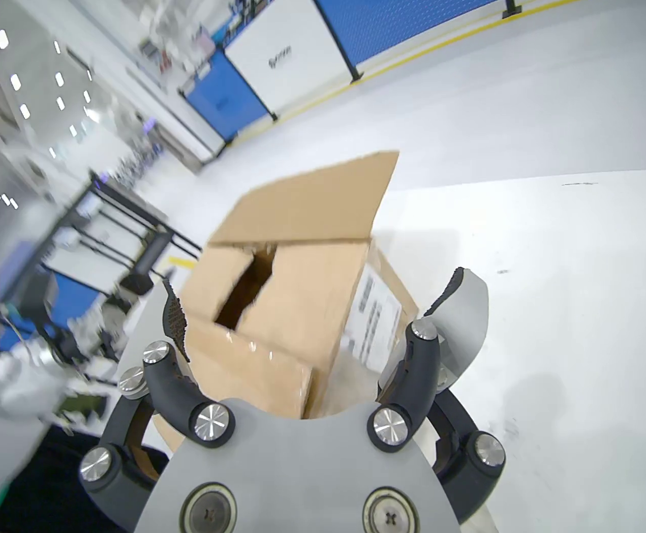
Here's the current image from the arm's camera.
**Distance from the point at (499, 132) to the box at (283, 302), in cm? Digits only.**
154.6

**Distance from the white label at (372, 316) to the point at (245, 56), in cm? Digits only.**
377.9

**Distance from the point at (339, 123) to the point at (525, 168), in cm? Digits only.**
171.3

